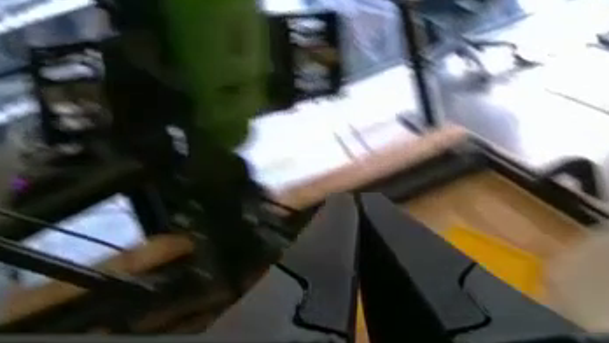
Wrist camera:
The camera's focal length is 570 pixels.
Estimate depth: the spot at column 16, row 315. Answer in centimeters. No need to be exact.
approx. 79 cm

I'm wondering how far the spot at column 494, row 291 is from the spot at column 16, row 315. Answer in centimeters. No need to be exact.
approx. 86 cm

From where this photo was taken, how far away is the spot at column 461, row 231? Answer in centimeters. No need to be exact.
approx. 62 cm

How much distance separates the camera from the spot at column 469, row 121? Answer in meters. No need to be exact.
approx. 3.20 m

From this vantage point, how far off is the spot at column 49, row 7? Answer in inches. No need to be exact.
approx. 127 in

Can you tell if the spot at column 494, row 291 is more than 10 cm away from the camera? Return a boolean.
false

